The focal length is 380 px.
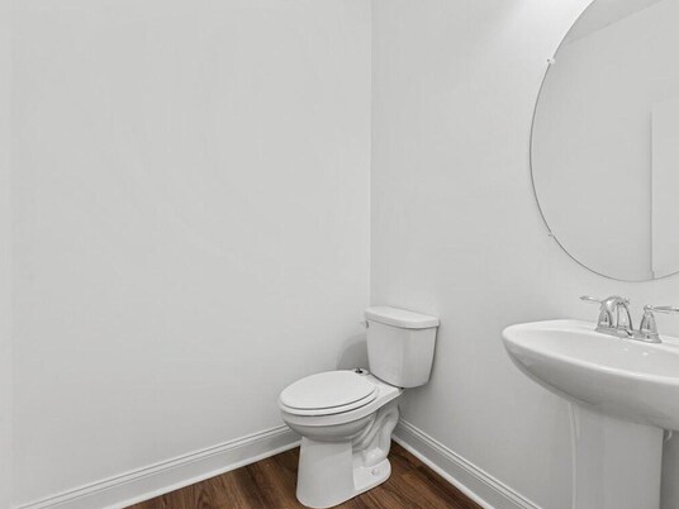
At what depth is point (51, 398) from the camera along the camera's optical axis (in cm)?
145

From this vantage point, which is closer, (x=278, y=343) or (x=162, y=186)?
(x=162, y=186)

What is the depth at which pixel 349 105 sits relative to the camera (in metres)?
2.09

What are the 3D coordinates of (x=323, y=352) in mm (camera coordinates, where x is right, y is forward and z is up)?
(-79, 2046, -524)

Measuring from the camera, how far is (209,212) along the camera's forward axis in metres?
1.72

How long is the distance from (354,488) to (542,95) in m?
1.68

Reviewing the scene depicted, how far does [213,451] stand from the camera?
1.76 meters

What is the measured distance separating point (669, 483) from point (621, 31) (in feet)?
4.21

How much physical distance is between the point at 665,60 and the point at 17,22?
204 cm

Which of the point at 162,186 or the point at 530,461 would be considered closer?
the point at 530,461

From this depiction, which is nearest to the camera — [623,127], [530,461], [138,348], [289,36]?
[623,127]

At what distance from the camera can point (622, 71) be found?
1.06 meters

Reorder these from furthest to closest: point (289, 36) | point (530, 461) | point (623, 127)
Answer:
point (289, 36), point (530, 461), point (623, 127)

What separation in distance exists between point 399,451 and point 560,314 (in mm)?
1131

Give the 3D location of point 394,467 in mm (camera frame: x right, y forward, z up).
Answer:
(260, 1760, -991)

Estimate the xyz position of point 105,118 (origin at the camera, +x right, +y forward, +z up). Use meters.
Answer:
(-0.89, 1.51, 0.52)

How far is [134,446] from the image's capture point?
63.2 inches

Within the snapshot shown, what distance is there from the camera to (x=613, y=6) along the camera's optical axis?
41.9 inches

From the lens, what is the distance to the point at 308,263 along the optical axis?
6.49 feet

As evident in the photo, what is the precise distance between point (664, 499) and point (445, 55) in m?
1.76

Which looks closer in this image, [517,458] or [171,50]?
[517,458]

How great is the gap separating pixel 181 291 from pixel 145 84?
86 cm

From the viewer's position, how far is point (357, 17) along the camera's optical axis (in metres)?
2.12
